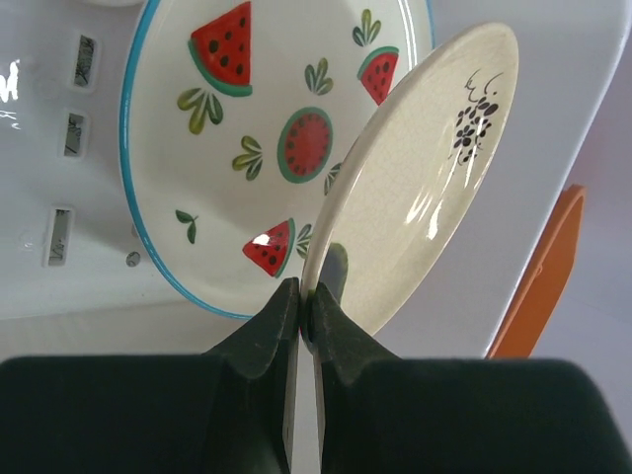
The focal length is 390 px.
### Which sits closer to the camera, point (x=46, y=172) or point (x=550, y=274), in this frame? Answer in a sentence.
That would be point (x=46, y=172).

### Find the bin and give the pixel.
(x=59, y=148)

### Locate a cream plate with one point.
(x=425, y=188)

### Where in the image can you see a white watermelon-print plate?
(x=237, y=148)

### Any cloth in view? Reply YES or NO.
NO.

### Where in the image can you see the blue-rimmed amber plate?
I can't answer that: there isn't a blue-rimmed amber plate in the photo.

